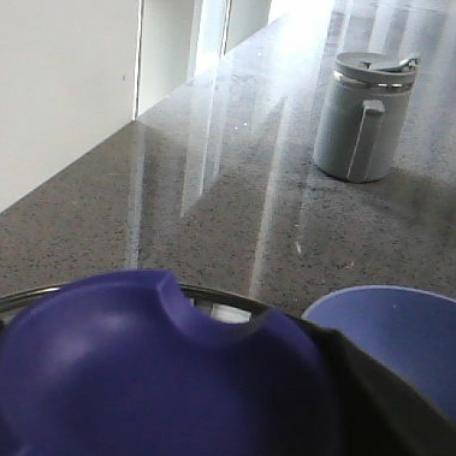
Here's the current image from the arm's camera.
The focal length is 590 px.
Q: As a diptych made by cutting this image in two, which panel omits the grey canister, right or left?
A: left
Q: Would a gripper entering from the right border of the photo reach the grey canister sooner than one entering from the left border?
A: yes
